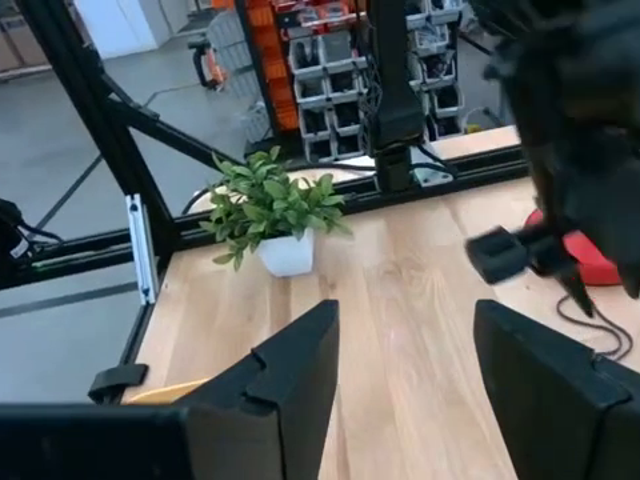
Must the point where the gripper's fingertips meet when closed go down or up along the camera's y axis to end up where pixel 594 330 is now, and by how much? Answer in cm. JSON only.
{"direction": "down", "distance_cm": 7.0}

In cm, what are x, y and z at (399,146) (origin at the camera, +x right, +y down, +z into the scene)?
(11.4, -13.3, 60.6)

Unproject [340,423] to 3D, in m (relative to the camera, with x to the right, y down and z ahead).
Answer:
(0.019, 0.165, 0.388)

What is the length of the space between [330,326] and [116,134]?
56.2 cm

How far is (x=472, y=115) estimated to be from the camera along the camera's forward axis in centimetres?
261.9

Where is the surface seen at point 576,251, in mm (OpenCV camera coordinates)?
(283, 13, 449)

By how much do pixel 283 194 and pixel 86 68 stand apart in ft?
0.902

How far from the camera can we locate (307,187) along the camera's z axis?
0.585 m

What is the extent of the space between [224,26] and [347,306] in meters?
2.305

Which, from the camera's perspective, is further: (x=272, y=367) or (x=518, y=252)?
(x=518, y=252)

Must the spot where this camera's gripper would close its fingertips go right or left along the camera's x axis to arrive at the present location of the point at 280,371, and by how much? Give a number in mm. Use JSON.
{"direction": "left", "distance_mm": 28}

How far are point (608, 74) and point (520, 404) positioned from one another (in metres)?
0.188

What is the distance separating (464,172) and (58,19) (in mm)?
546

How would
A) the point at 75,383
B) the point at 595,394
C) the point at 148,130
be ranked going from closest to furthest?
1. the point at 595,394
2. the point at 148,130
3. the point at 75,383

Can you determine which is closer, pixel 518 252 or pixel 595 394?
pixel 595 394

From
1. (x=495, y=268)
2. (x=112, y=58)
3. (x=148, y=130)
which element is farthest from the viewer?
(x=112, y=58)

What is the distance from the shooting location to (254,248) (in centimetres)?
51.7

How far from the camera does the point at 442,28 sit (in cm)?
192.0

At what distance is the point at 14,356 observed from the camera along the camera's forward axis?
5.914 feet

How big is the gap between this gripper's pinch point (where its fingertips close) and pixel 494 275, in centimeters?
20.8

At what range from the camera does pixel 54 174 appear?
321.8cm

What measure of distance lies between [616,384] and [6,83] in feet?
24.050

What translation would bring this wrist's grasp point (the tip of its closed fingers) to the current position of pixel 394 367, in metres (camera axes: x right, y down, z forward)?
(0.052, 0.107, 0.314)

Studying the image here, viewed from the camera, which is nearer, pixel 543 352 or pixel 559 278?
pixel 543 352

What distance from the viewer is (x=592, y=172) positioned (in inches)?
9.49

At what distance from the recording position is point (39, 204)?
2852 millimetres

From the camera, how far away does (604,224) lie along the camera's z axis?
0.812 feet
